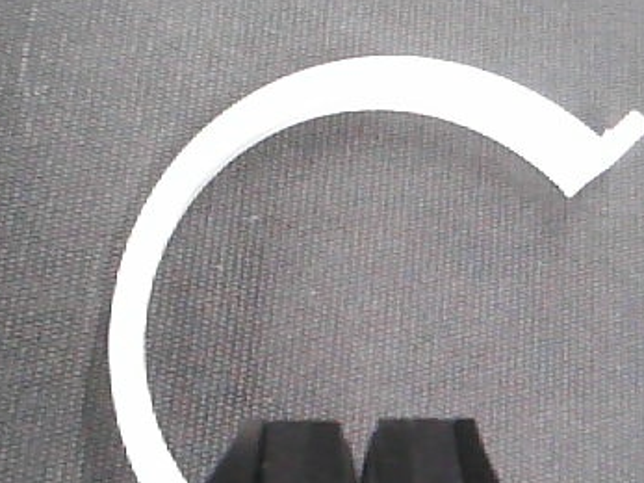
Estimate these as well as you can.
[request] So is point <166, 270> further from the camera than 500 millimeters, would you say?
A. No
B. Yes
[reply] A
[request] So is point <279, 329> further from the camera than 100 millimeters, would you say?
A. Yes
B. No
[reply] A
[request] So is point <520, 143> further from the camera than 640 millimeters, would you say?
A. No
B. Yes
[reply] A
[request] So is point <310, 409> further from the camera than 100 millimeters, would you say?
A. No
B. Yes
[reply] B
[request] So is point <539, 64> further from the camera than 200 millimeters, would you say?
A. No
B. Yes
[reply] B
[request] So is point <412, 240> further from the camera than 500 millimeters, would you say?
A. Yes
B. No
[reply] B
